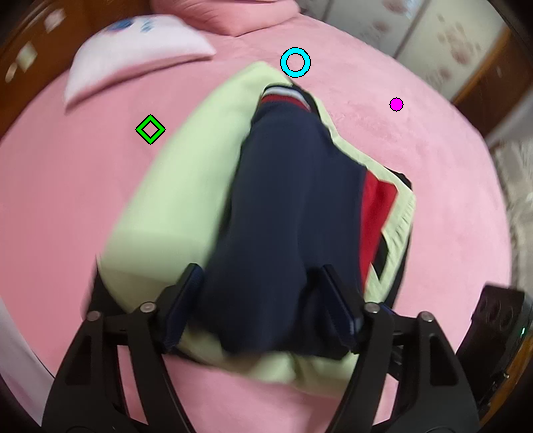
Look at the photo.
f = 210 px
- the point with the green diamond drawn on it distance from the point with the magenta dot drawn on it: 0.759 m
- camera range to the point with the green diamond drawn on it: 0.316 m
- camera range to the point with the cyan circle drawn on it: 0.505 m
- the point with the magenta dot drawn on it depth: 0.538 m
